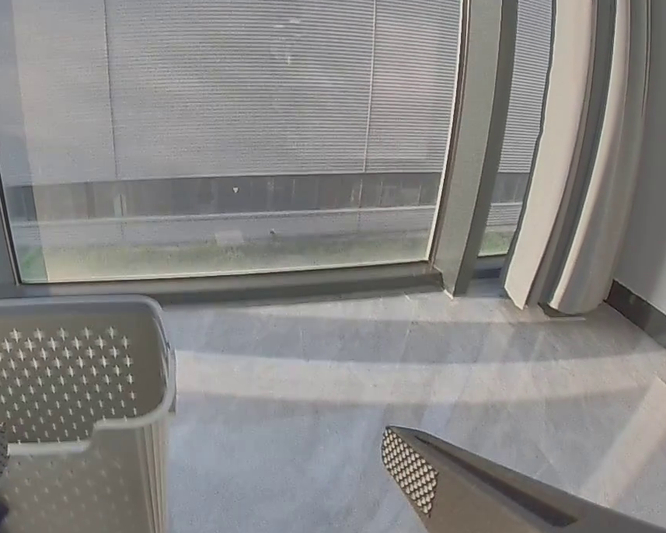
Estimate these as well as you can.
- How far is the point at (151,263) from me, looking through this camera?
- 116.6 cm.
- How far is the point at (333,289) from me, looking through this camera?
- 136.4 cm.
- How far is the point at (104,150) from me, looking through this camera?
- 95.5 cm.
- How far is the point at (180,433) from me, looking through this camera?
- 76.1 cm.
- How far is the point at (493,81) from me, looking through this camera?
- 114.7 cm.
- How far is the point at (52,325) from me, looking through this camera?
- 51.9 cm.
